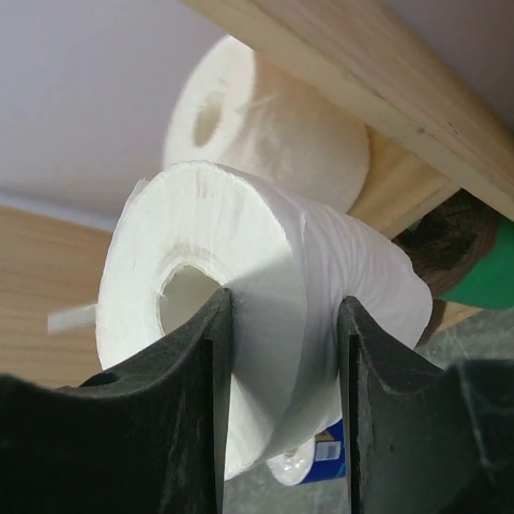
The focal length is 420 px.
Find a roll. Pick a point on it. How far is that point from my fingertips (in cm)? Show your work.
Where the fingertips would meet: at (300, 301), depth ≈ 14.9 cm
Roll: at (244, 117), depth ≈ 22.8 cm
Ahead = object depth − fingertip depth = 22.8 − 14.9 = 7.9 cm
Right of the fingertips ≈ -3.2 cm
Down from the fingertips ≈ -9.1 cm
Total distance = √(ahead² + right² + down²) = √(7.9² + (-3.2)² + (-9.1)²) = 12.5 cm
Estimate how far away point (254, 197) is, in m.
0.137
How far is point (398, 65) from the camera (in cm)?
24.7
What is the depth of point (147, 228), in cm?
16.4
